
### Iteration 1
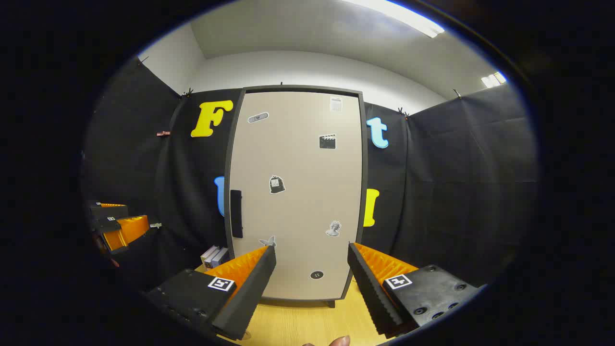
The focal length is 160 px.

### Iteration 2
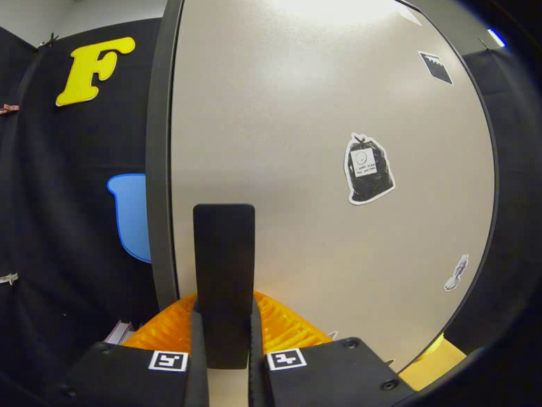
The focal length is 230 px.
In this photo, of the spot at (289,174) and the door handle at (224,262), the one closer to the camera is the door handle at (224,262).
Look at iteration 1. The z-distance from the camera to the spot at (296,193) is 15.2 in.
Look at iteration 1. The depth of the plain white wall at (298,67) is 43.9 in.
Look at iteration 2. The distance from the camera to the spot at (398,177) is 6.1 in.
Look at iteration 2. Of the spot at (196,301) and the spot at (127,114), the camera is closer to the spot at (196,301).
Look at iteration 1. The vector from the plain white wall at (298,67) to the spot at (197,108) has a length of 39.1 in.
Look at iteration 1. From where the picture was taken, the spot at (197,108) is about 31.4 in away.
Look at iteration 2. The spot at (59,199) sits 17.3 in from the camera.
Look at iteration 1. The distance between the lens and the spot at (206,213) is 31.0 in.
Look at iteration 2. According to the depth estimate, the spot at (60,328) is 16.4 in from the camera.
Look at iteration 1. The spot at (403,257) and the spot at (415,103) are 70.0 in apart.
